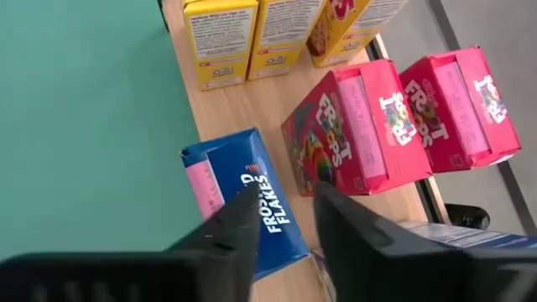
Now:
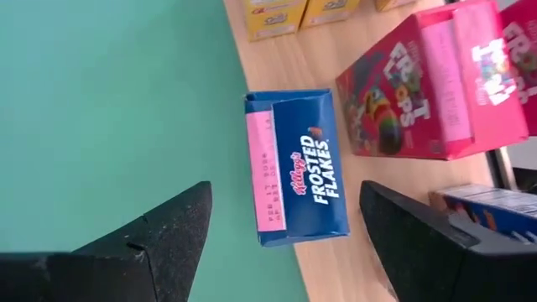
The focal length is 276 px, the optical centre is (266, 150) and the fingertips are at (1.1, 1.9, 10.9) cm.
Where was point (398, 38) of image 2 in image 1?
[322, 90]
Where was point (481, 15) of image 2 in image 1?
[383, 73]
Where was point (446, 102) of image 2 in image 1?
[363, 144]
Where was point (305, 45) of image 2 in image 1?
[252, 95]
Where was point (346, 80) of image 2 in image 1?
[289, 127]
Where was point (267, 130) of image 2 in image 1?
[207, 178]
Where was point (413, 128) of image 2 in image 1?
[341, 168]
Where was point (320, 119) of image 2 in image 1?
[254, 156]
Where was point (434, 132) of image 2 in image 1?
[356, 170]
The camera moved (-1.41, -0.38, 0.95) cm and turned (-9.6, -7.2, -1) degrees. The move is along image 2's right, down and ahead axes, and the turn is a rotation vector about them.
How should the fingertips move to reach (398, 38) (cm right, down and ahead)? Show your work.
In image 1: (322, 90)
Lens distortion: small
Corrected for the turn = (322, 90) rotated by (9.6, 7.2, 1) degrees = (365, 37)
Parallax in x = 365 - 398 = -33 px
Pixels from centre = 365 - 266 = 99 px
Depth = (focal length · move right - pixels from centre · move ahead) / parallax = (276 · (-1.41) - 99 · 0.95) / (-33) = (-389.16 - 94.05) / (-33) = -483.21 / (-33) = 14.6 cm
Right of the camera = (x - centre x) · depth / focal length = (398 - 266) · 14.6 / 276 = 7.0 cm
Down from the camera = (y - centre y) · depth / focal length = (38 - 150) · 14.6 / 276 = -5.9 cm
Offset = (right, down, depth) - fingertips = (7.0, -5.9, 14.6) - (1.1, 1.9, 10.9) = (5.9, -7.8, 3.7) cm
Is that point where the fingertips would close? no
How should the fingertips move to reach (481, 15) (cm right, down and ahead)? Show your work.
In image 1: (383, 73)
Lens distortion: small
Corrected for the turn = (383, 73) rotated by (9.6, 7.2, 1) degrees = (438, 15)
Parallax in x = 438 - 481 = -43 px
Pixels from centre = 438 - 266 = 172 px
Depth = (focal length · move right - pixels from centre · move ahead) / parallax = (276 · (-1.41) - 172 · 0.95) / (-43) = (-389.16 - 163.4) / (-43) = -552.56 / (-43) = 12.9 cm
Right of the camera = (x - centre x) · depth / focal length = (481 - 266) · 12.9 / 276 = 10.0 cm
Down from the camera = (y - centre y) · depth / focal length = (15 - 150) · 12.9 / 276 = -6.3 cm
Offset = (right, down, depth) - fingertips = (10.0, -6.3, 12.9) - (1.1, 1.9, 10.9) = (8.9, -8.2, 2.0) cm
Is that point where the fingertips would close? no
